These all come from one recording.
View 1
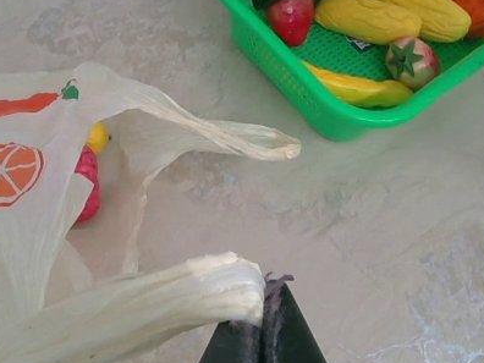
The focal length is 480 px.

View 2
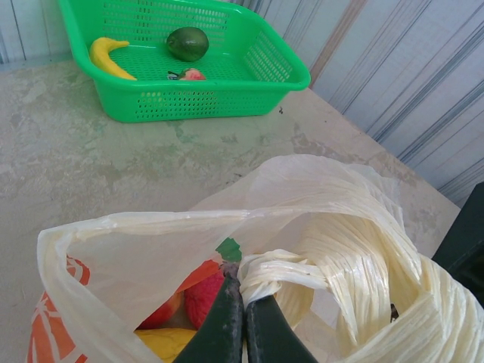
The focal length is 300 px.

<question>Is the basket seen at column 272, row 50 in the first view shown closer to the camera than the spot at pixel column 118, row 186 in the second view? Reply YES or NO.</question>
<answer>NO.</answer>
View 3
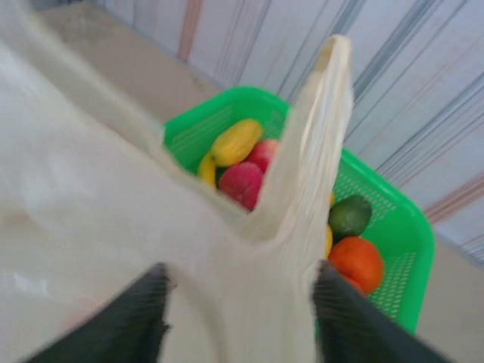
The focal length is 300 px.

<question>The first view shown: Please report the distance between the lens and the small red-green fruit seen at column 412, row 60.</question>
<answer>49.8 centimeters.</answer>
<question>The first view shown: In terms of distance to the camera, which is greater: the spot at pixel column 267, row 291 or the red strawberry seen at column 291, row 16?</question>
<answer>The red strawberry seen at column 291, row 16.</answer>
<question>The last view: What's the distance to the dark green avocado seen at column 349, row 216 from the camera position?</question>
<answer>43.5 centimeters.</answer>
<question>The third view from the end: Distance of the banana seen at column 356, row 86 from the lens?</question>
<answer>49.1 centimeters.</answer>
